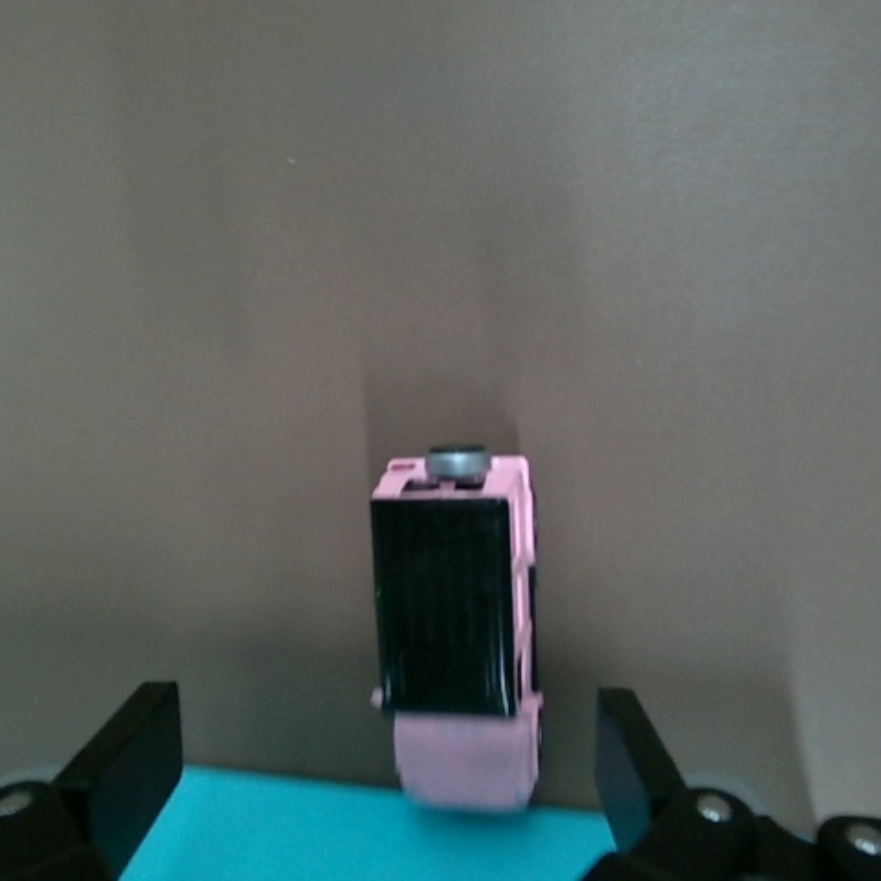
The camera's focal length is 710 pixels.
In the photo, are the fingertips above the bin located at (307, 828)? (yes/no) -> Yes.
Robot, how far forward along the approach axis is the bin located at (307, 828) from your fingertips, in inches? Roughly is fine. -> 2 inches.
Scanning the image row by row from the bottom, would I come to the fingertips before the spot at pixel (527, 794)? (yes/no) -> No.
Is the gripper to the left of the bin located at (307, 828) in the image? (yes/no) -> No.
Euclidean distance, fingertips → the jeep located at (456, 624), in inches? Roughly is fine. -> 1 inch.
